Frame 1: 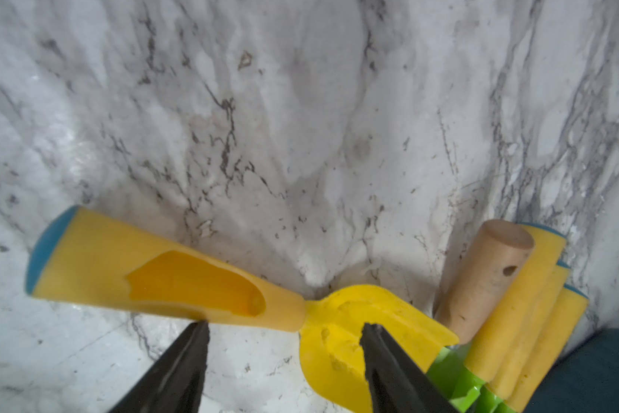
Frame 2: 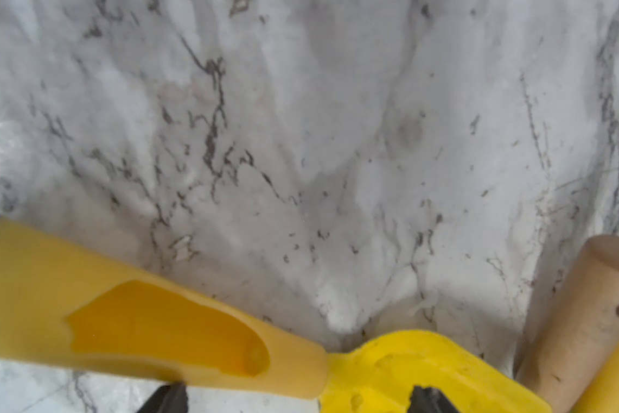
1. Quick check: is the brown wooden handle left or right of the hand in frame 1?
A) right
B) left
A) right
